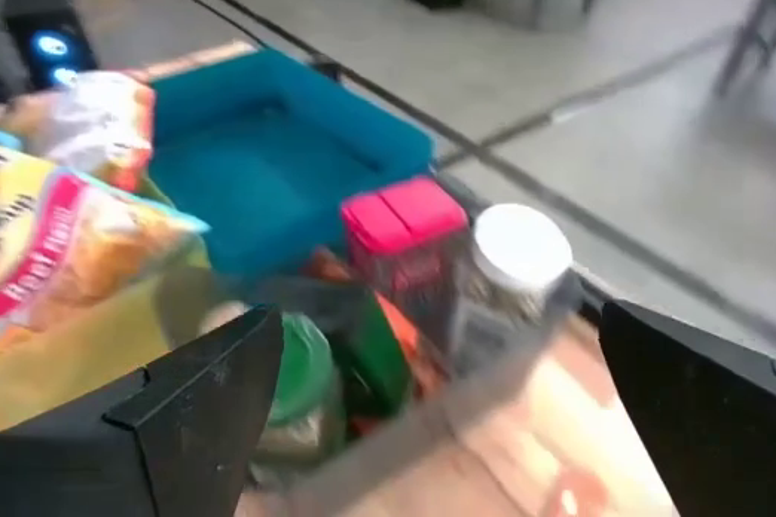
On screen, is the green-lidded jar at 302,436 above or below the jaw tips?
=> below
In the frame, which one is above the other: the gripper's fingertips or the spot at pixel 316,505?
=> the gripper's fingertips
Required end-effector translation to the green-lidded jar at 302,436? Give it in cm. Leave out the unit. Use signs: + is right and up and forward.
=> -5.1, -7.8, 5.1
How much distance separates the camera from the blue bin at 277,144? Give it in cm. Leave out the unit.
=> 48.7
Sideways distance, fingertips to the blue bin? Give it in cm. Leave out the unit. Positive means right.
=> -14.4
